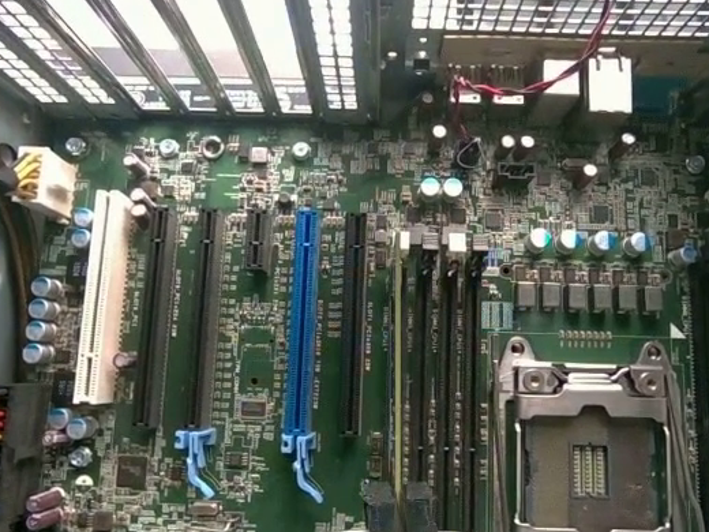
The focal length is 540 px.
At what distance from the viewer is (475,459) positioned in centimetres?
20.7

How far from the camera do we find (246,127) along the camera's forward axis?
0.795 feet

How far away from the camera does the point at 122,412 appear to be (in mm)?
219

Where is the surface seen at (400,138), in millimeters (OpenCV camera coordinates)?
(20, -56, 238)

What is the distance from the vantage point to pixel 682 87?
229mm

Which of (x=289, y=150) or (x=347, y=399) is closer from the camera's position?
(x=347, y=399)

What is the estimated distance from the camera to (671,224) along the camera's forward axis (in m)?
0.225

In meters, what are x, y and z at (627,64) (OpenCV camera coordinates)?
(0.106, -0.078, 0.208)

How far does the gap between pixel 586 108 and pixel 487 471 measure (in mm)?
147

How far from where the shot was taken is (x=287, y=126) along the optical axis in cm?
24.2

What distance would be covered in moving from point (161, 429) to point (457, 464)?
12.0 cm

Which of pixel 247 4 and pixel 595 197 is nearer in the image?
pixel 247 4

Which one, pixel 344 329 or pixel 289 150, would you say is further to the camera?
pixel 289 150

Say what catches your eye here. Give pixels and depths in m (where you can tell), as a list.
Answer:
- CPU socket (592, 467): 0.206 m
- ram (400, 370)

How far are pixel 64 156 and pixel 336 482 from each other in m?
0.184

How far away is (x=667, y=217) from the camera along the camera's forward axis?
0.742 ft

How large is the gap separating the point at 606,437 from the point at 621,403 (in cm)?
1.5

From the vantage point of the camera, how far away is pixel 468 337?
0.712ft
